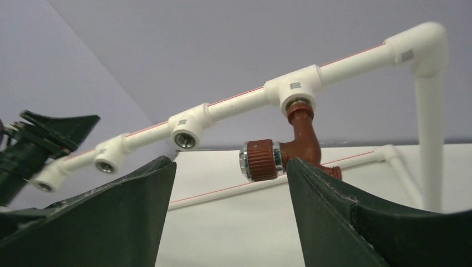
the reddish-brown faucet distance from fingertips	6.7 centimetres
